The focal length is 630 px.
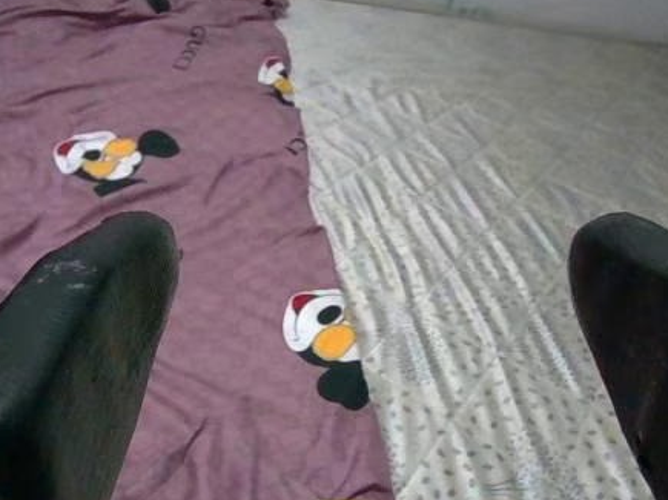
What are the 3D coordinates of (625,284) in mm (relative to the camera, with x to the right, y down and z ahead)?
(39, 5, 84)

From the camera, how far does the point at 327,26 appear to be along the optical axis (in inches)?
46.47

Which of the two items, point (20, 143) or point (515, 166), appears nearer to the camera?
point (20, 143)

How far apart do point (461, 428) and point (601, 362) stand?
46.2 centimetres

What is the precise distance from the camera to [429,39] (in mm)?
1238

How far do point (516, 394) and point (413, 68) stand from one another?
2.311 ft

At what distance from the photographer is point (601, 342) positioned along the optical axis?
94 mm

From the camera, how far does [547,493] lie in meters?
0.500

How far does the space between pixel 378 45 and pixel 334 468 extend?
0.891 m

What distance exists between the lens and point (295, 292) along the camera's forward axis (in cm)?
59.5

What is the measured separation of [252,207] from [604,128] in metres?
0.695

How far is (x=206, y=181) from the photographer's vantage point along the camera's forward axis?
70.1 cm

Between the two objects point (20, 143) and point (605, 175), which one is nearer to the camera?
point (20, 143)

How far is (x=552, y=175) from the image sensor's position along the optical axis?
895 millimetres

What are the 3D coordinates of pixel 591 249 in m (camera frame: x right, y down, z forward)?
(0.039, 0.000, 0.095)

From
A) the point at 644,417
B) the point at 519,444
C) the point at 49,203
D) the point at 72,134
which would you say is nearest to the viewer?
the point at 644,417

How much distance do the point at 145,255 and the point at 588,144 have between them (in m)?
1.026

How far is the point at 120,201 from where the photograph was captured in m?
0.648

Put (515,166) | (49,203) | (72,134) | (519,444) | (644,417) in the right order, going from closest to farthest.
(644,417) < (519,444) < (49,203) < (72,134) < (515,166)

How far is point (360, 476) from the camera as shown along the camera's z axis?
18.02 inches

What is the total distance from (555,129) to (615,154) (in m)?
0.101

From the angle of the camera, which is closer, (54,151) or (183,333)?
(183,333)

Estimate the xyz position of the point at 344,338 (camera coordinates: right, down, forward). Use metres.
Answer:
(0.010, 0.077, 0.558)
